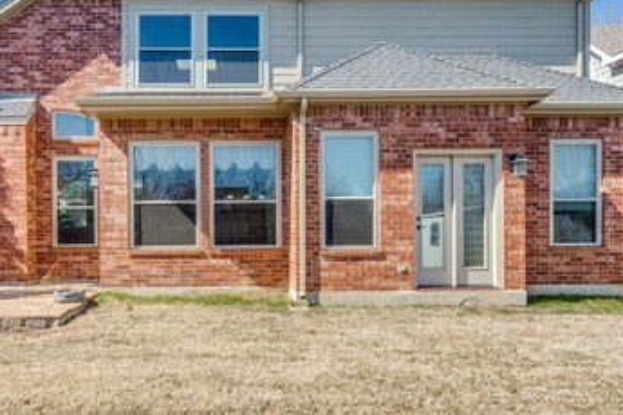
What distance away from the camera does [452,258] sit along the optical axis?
9194 mm

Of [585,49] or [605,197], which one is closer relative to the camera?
[605,197]

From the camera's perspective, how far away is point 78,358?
206 inches

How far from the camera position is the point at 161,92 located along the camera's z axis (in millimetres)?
10462

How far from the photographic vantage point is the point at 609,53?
1650cm

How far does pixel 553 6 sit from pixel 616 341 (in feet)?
26.7

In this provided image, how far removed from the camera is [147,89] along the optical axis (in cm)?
1062

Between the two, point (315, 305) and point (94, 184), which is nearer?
point (315, 305)

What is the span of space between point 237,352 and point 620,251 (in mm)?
7577

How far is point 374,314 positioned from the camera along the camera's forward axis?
7993 mm

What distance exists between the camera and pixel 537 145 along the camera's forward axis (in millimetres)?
10093

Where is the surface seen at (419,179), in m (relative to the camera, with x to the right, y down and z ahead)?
(1.66, -0.44, 9.07)

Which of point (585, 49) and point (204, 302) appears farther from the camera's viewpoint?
point (585, 49)

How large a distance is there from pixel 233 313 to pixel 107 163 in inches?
137

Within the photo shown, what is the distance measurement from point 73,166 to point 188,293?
3.83 m

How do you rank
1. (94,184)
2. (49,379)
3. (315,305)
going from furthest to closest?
1. (94,184)
2. (315,305)
3. (49,379)

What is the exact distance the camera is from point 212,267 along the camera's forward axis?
30.1 feet

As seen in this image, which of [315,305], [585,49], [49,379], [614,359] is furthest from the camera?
[585,49]

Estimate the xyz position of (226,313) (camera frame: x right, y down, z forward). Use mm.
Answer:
(-1302, 1578, 7829)

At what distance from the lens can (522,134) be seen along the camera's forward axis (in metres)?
9.15

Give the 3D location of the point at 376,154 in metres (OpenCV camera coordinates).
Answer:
(0.95, -0.83, 8.74)

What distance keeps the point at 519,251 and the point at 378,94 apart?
11.0ft

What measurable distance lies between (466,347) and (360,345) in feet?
3.88
